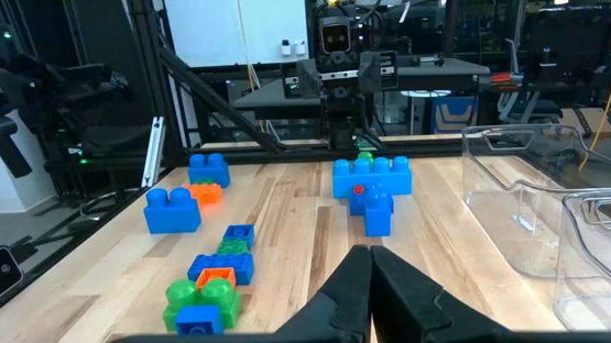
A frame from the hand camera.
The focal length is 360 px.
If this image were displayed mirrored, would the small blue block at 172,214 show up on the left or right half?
right
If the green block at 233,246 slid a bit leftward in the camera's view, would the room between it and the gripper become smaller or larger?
larger
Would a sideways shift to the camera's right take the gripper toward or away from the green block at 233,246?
away from
